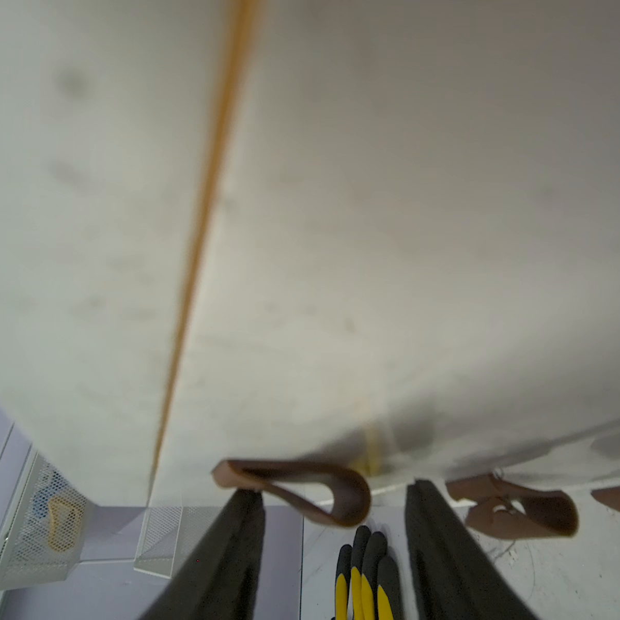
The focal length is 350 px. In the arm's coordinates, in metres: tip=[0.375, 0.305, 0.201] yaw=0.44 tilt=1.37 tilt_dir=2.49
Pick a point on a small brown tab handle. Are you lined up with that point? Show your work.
Small brown tab handle: at (235, 474)
Spot straight below the gripper: (355, 503)
Gap right in the picture ≈ 0.001 m
Gap up in the picture ≈ 0.004 m
Picture right, in the arm's axes = (cos(yaw), sin(yaw)) = (cos(0.44), sin(0.44)) = (0.905, 0.426)
Picture up, in the arm's axes = (-sin(yaw), cos(yaw)) = (-0.426, 0.905)
Move = gap right · picture right + gap up · picture up = 0.001 · (0.905, 0.426) + 0.004 · (-0.426, 0.905) = (-0.001, 0.004) m
New position = tip + move = (0.375, 0.305) + (-0.001, 0.004) = (0.374, 0.309) m
Distance to move = √((-0.001)² + 0.004²) = 0.004 m
Lined up (within 0.02 m)? 0.004 < 0.02, so yes
